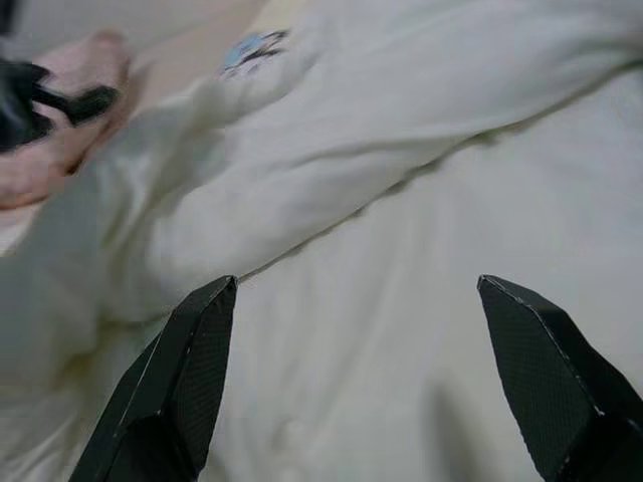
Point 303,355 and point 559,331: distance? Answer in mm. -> 247 millimeters
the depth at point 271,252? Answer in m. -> 0.353 meters
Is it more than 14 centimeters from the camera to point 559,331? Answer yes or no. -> no
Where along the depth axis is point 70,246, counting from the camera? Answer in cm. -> 32.5 centimeters
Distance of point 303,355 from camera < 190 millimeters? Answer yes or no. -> no
